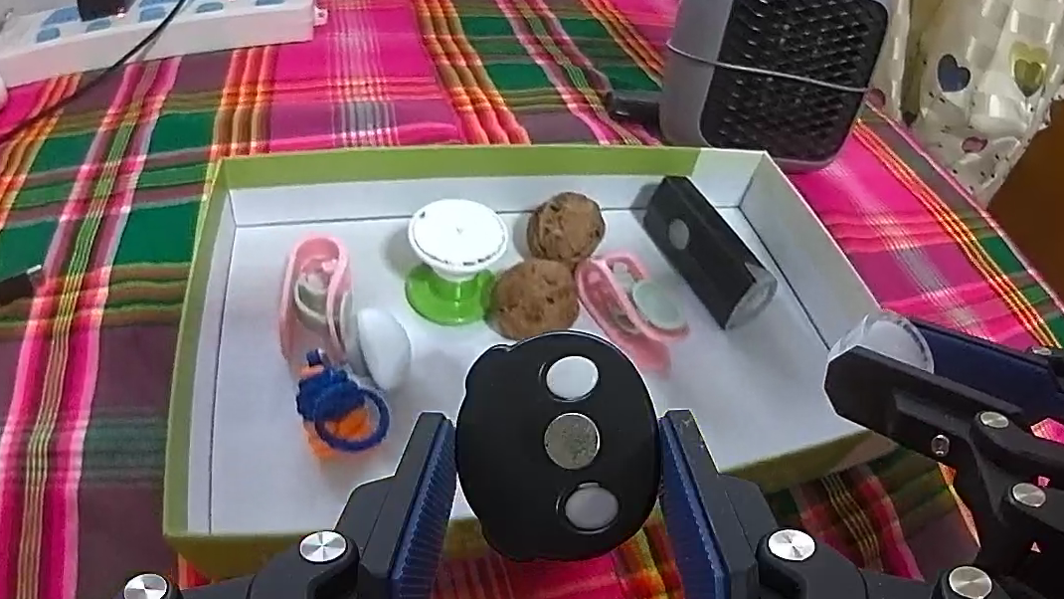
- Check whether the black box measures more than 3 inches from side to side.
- No.
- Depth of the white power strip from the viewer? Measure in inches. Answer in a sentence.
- That's 12.3 inches.
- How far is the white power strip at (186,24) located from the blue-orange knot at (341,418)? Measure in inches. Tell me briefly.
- Looks like 11.8 inches.
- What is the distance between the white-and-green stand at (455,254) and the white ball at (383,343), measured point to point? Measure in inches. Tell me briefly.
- ~1.5 inches
